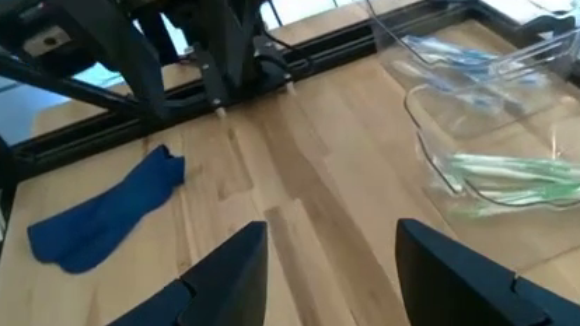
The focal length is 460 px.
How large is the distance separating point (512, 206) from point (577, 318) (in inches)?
16.10

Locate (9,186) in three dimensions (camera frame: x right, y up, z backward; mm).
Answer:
(-393, -33, -637)

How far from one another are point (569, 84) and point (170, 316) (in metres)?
0.611

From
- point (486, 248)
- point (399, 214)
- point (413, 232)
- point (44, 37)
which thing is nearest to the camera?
point (413, 232)

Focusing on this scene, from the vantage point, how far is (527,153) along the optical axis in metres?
0.483

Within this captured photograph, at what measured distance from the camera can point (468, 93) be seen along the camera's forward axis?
56.3 cm

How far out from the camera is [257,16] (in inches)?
9.85

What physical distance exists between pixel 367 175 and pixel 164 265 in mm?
241

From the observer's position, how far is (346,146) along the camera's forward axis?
555mm

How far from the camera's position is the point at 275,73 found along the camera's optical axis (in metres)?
0.657

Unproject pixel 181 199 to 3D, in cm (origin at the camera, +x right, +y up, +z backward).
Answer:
(-13.1, -4.4, -55.1)

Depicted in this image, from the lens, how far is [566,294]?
0.368 meters

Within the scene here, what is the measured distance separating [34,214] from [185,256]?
24.7 cm

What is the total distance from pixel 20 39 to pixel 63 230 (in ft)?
1.139

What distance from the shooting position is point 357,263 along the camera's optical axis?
43.3 centimetres

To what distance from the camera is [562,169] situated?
0.446 meters

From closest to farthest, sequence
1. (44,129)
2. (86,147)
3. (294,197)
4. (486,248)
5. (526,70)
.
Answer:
(486,248) < (294,197) < (526,70) < (86,147) < (44,129)

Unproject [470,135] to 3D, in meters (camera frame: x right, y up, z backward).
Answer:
(0.209, 0.033, -0.523)

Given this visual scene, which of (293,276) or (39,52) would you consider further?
(293,276)

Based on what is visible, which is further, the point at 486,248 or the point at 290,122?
the point at 290,122

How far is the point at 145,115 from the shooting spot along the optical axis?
653mm

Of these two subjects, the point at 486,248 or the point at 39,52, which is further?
the point at 486,248

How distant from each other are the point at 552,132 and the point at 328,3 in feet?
7.892
